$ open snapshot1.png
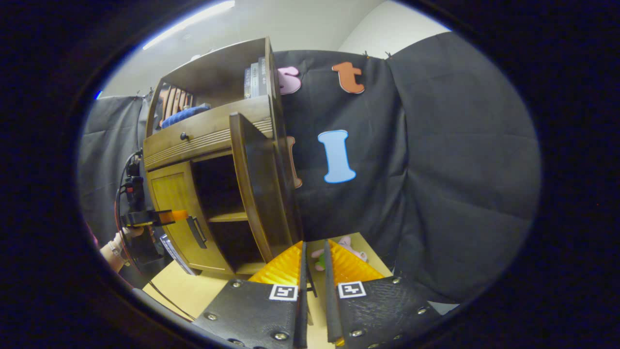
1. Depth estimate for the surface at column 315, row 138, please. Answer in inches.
The camera sees the surface at column 315, row 138 at a depth of 29.9 inches.
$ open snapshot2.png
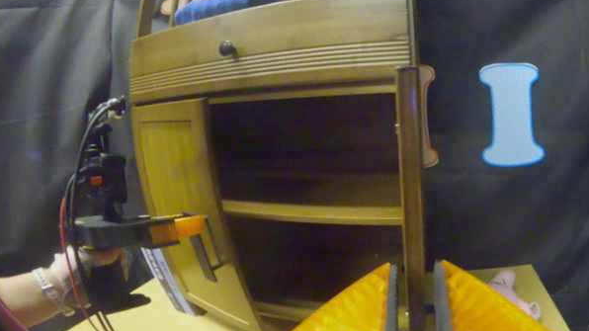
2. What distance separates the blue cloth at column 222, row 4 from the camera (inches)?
Relative to the camera, the blue cloth at column 222, row 4 sits at a depth of 18.0 inches.
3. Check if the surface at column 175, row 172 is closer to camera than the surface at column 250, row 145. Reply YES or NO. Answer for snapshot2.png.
YES
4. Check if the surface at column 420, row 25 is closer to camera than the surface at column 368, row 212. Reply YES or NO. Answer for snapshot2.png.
NO
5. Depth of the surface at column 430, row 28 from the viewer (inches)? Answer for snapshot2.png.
The camera's distance to the surface at column 430, row 28 comes out to 26.5 inches.
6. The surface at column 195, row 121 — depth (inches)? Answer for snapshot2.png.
Measured from the camera, the surface at column 195, row 121 is 18.5 inches away.
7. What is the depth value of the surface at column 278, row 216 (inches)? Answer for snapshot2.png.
In camera coordinates, the surface at column 278, row 216 has a depth of 22.5 inches.
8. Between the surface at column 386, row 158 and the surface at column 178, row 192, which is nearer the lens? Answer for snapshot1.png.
Weighing the surface at column 178, row 192 against the surface at column 386, row 158 for camera distance, the nearer is the surface at column 178, row 192.
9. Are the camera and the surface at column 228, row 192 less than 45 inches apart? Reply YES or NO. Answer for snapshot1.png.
YES
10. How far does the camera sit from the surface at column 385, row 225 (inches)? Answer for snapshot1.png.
The range from the camera to the surface at column 385, row 225 is 33.8 inches.
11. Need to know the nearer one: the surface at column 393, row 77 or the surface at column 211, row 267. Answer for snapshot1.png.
In the depth comparison of the surface at column 393, row 77 and the surface at column 211, row 267, the closer one is the surface at column 211, row 267.
